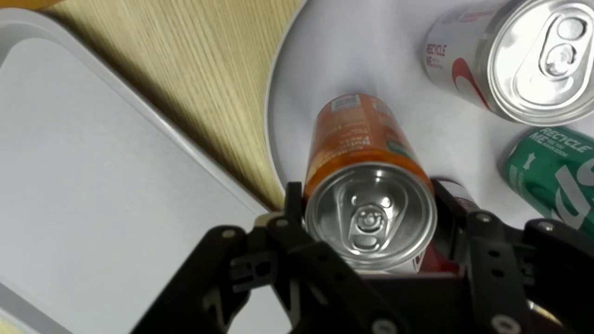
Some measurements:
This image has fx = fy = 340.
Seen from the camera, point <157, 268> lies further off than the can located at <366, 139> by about 187 millimeters.
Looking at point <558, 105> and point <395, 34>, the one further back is point <395, 34>.
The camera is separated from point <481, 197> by 268 millimeters.
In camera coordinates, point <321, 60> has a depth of 242 millimeters.
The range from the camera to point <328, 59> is 242 millimeters.
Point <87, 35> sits 257 millimeters from the camera.
